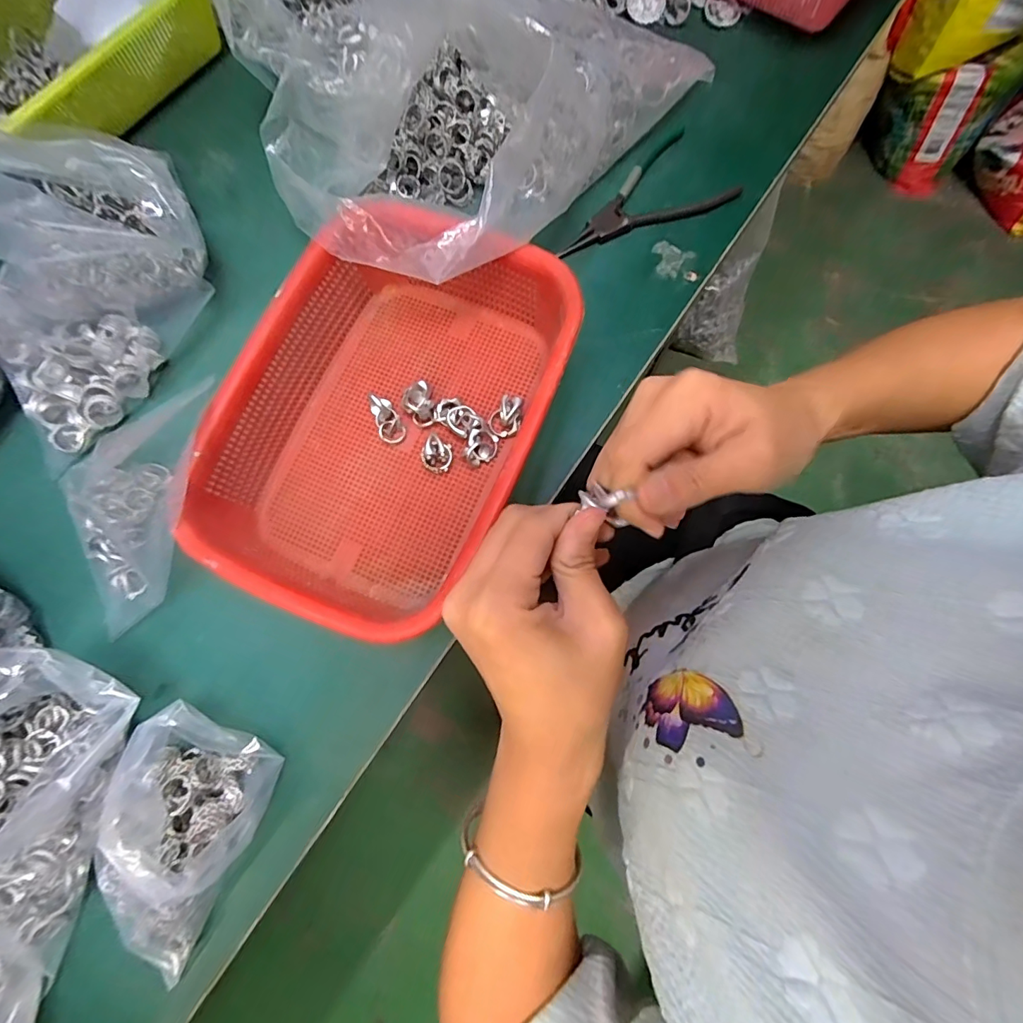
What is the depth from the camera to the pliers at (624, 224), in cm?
42.3
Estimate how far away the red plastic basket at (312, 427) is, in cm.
35.9
